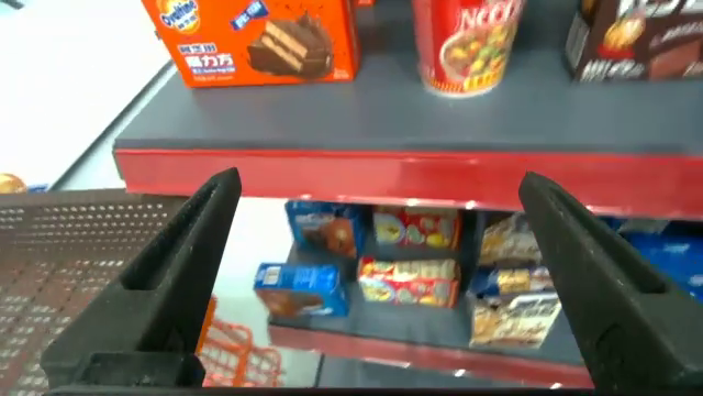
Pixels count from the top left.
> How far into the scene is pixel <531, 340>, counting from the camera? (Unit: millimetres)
The camera is 538 mm from pixel <531, 340>.
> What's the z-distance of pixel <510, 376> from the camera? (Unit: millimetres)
It's roughly 566 mm from the lens.
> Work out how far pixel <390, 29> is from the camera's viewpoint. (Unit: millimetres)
About 390 mm.
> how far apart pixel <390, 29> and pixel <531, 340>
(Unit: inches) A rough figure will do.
Roughly 19 in in a straight line.
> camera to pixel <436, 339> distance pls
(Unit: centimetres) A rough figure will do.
Approximately 59 cm.
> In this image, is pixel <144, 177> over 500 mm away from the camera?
No.
